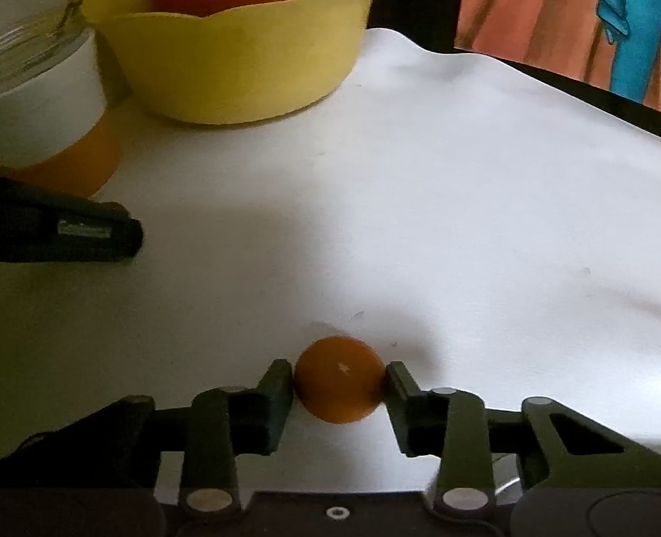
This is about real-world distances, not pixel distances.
the point at (409, 437) / the point at (537, 149) distance: 24.4 cm
the point at (307, 471) distance from viewpoint: 14.8 cm
camera range to the point at (408, 26): 56.1 cm
the point at (654, 151) camera range: 28.1 cm
camera depth of the point at (100, 89): 20.9 cm
the point at (409, 437) distance from viewpoint: 9.7 cm
